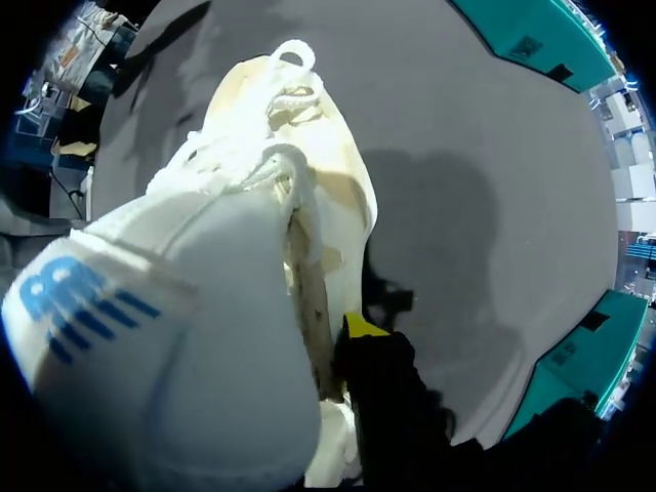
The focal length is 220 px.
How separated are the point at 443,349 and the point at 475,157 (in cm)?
17.3

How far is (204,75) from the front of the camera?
6.35 inches

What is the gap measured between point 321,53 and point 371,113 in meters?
0.086

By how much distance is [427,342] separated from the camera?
0.161 meters

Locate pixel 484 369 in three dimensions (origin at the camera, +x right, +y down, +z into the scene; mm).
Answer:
(163, 144, 158)

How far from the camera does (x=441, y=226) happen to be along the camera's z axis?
0.512 feet

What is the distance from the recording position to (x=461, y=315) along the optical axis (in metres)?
0.158

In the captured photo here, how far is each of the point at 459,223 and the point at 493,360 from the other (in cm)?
16.0

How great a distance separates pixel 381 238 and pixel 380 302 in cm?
5.1

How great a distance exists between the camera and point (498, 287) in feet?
0.507

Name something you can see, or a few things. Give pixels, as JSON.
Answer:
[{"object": "tongue", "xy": [155, 339]}]

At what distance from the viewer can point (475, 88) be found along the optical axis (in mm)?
146

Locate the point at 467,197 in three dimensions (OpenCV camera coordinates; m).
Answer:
(0.112, -0.032, 0.153)

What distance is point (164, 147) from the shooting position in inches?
6.59

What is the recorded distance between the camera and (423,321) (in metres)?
0.160
